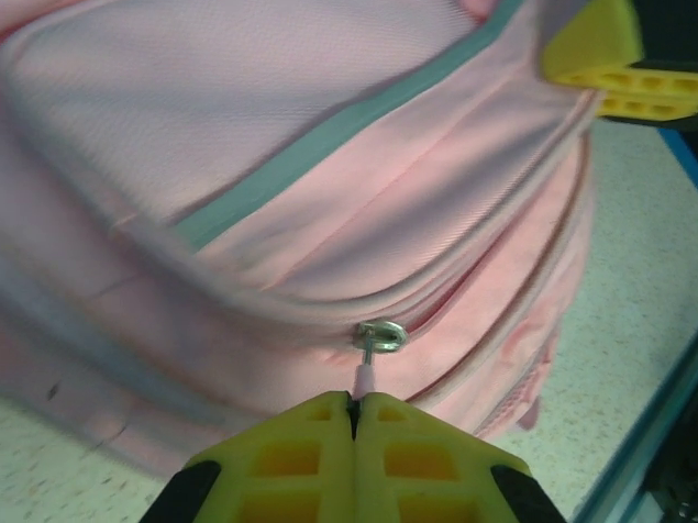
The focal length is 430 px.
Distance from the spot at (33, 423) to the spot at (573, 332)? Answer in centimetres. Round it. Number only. 38
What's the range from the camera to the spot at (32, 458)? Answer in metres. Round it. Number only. 0.20
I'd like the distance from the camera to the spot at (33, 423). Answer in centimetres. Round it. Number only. 20
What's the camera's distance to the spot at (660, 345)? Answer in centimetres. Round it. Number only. 40
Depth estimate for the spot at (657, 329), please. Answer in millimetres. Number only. 408
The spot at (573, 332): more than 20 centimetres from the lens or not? Yes
